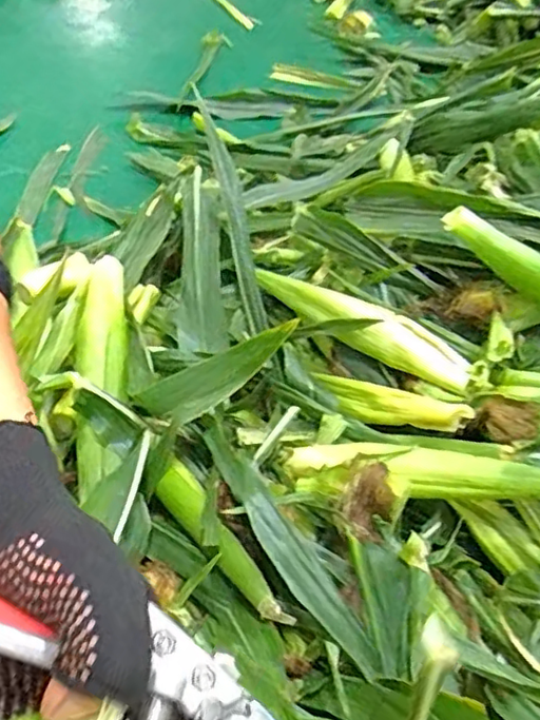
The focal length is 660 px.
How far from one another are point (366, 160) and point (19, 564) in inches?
23.38

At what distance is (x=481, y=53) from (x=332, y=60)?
214 mm

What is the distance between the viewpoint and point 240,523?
16.16 inches

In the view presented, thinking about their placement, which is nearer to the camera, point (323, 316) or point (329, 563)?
point (329, 563)

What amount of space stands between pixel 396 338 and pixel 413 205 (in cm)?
12.9

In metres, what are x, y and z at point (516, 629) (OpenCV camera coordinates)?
(0.143, 0.157, 0.380)

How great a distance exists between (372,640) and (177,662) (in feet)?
0.642

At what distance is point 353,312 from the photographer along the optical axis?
50.4cm

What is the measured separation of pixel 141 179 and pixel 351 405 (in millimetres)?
425

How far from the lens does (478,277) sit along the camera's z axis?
527 mm

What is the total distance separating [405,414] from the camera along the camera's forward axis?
46.4 centimetres

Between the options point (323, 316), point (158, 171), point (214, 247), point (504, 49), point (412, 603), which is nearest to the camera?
point (412, 603)

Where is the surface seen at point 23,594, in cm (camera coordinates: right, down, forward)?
(-7.5, 7.1, 19.2)

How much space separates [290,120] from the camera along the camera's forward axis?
2.941 ft

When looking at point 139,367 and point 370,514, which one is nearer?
point 370,514

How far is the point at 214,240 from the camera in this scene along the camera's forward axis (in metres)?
0.614

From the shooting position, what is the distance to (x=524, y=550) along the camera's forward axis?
0.408 meters

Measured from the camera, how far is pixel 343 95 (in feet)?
3.145

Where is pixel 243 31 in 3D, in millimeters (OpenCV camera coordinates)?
(-44, -508, 1077)

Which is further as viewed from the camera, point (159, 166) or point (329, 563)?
point (159, 166)

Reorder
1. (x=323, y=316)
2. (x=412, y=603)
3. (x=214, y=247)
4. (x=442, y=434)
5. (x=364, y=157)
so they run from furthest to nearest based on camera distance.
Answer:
1. (x=364, y=157)
2. (x=214, y=247)
3. (x=323, y=316)
4. (x=442, y=434)
5. (x=412, y=603)

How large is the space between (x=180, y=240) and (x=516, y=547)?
38.3cm

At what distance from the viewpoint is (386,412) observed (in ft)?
1.556
